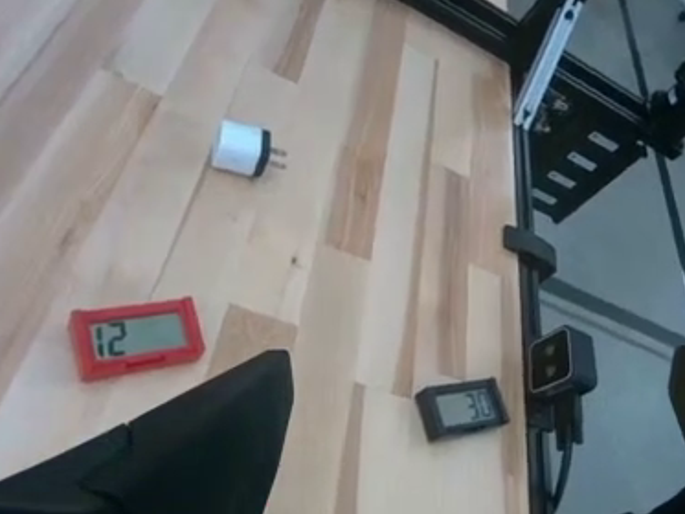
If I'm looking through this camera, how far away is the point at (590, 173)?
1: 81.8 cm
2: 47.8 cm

1

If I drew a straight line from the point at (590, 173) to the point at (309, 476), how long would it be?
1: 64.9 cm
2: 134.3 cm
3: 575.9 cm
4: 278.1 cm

1

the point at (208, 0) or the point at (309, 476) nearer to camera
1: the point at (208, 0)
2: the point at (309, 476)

2

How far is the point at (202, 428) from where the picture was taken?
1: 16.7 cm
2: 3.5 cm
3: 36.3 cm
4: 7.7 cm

4

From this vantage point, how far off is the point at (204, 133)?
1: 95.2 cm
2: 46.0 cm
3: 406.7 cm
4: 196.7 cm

2

